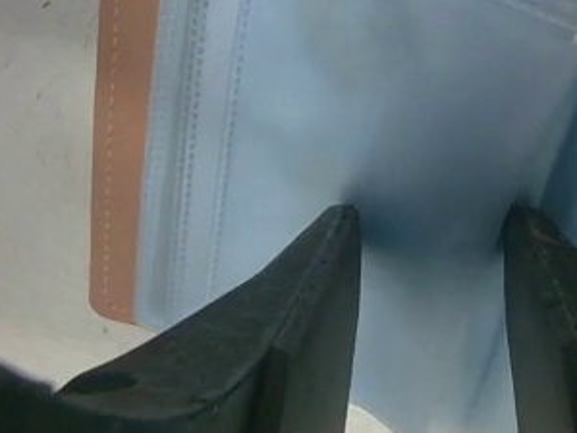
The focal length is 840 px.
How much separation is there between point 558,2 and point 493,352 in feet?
0.227

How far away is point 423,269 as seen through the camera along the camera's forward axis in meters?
0.151

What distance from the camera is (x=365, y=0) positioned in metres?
0.132

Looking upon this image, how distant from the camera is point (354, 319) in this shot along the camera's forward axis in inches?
5.32

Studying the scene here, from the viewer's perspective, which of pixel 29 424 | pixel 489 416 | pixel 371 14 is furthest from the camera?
pixel 489 416

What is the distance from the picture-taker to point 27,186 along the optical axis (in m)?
0.190

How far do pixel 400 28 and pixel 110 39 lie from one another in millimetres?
59

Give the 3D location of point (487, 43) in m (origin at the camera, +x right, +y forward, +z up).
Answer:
(0.031, 0.126, 0.027)

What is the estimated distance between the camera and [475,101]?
131 mm

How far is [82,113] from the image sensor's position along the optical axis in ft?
0.572

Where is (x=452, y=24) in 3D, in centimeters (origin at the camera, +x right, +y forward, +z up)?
(2.6, 12.7, 3.0)

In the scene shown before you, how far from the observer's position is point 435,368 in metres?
0.161

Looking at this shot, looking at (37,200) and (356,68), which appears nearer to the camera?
(356,68)

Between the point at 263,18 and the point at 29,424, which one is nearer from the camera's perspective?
the point at 29,424

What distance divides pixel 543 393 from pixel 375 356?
0.075 m

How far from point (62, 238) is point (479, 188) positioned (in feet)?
0.320

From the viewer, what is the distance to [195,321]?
0.096m
